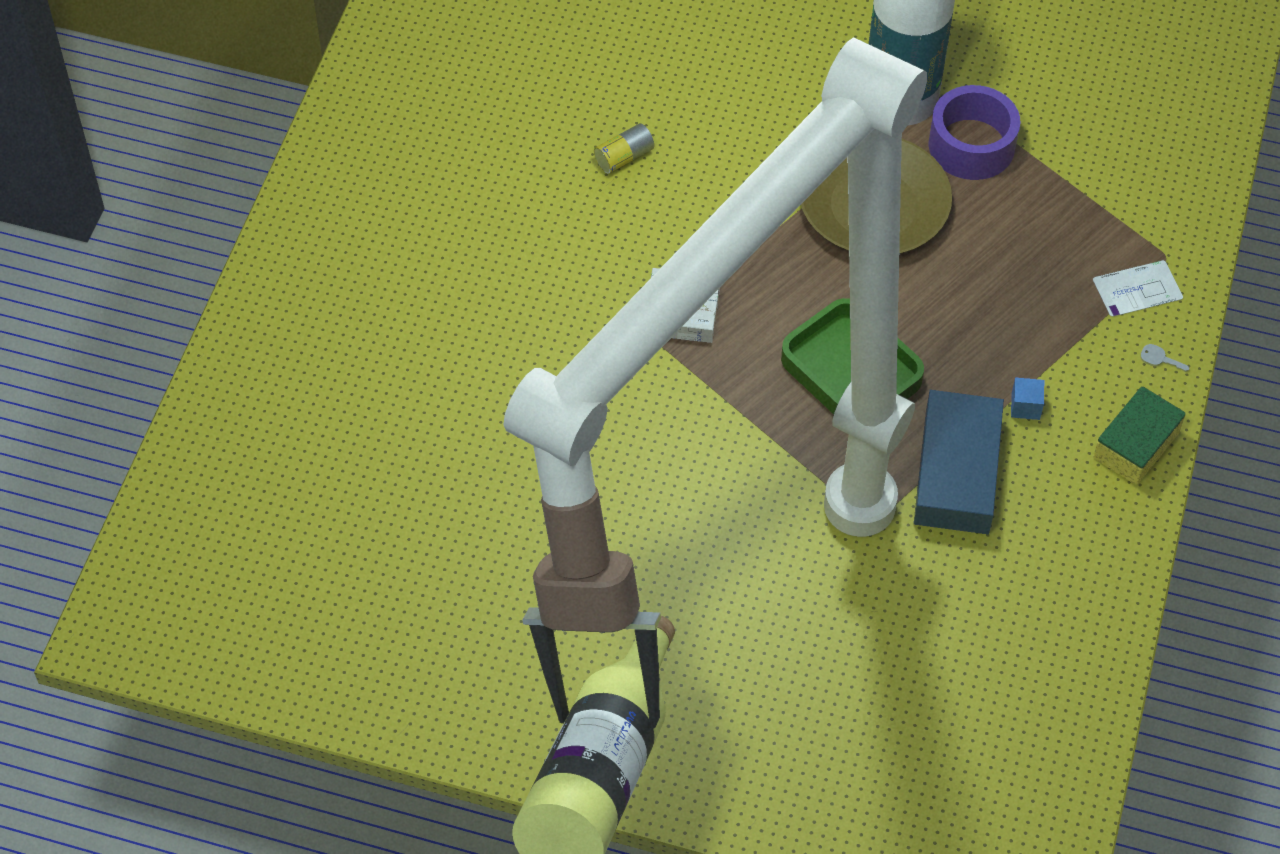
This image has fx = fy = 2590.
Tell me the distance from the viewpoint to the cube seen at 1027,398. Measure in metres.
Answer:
2.7
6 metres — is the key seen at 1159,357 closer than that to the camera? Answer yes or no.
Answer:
Yes.
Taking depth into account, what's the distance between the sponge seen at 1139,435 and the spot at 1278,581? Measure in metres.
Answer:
0.8
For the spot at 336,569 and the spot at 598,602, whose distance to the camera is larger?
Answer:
spot at 336,569
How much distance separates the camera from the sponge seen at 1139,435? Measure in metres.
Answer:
2.7
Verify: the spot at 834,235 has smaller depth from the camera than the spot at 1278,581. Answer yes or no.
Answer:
Yes.
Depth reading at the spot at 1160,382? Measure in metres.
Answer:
2.8
